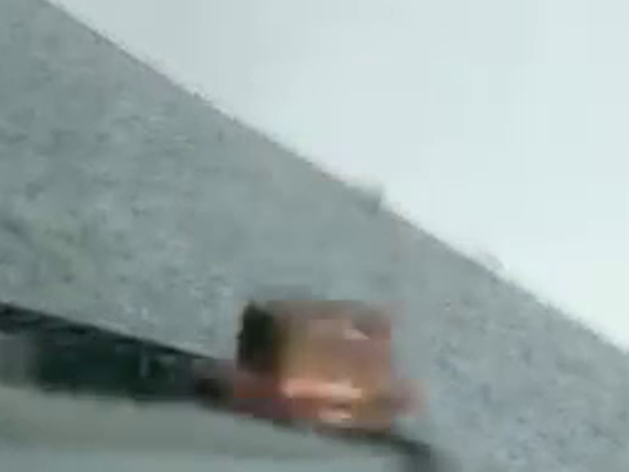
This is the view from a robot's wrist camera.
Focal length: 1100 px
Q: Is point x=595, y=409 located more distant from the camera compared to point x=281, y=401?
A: Yes.
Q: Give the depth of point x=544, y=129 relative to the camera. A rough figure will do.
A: 48 centimetres.
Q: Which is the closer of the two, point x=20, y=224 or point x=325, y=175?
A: Point x=20, y=224.
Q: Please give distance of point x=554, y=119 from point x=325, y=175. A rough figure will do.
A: 11 centimetres.
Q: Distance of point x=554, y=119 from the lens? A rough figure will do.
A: 47 centimetres.
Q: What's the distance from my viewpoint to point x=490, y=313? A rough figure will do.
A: 46 centimetres.
